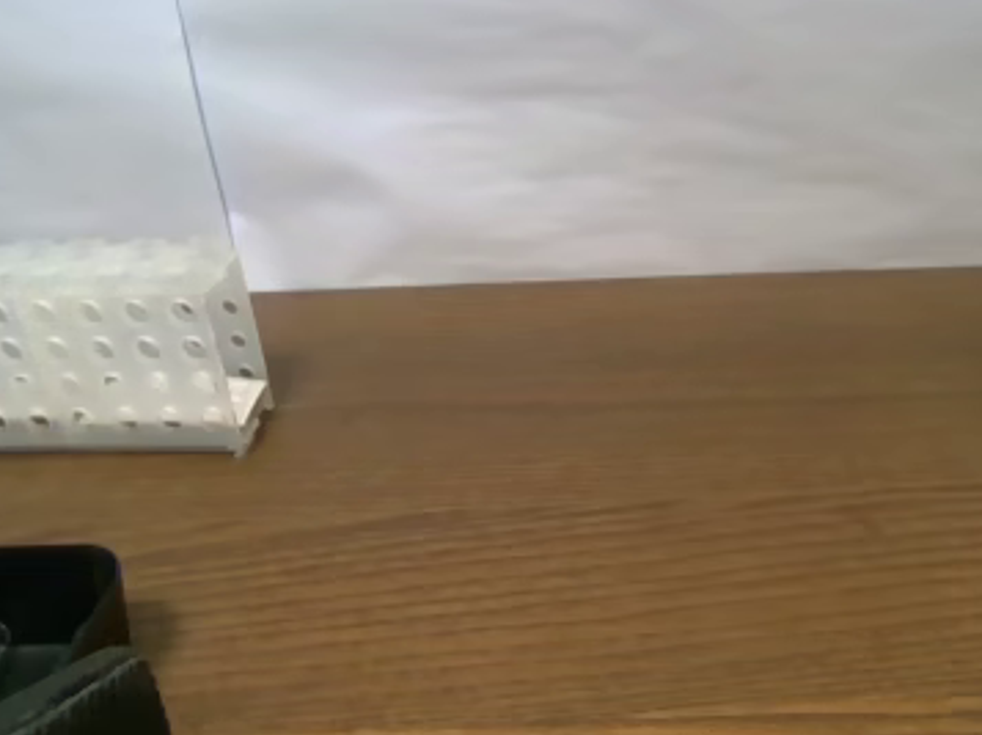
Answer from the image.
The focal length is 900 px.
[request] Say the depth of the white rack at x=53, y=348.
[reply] 16.8 inches
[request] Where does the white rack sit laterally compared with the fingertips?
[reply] Left by 11.0 inches
